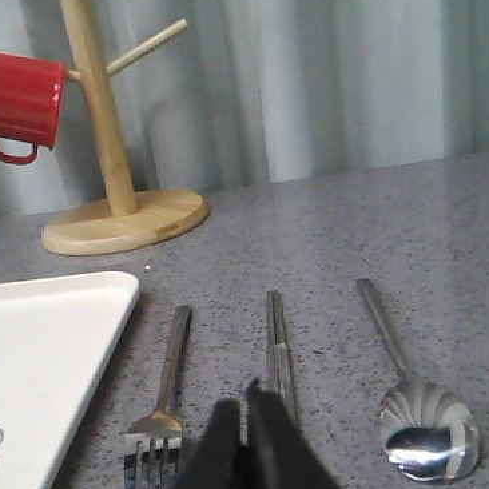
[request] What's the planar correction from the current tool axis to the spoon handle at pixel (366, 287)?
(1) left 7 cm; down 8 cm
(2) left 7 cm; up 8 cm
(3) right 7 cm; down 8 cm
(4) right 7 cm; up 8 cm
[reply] 3
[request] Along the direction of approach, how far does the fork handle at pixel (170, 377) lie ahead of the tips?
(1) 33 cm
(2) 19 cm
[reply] 2
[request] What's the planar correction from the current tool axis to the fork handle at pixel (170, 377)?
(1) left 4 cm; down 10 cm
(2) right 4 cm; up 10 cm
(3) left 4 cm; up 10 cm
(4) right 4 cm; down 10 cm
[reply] 1
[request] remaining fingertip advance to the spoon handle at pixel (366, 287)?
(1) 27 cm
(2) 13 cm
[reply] 1
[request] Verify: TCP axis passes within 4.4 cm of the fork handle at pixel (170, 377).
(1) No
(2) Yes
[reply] 1
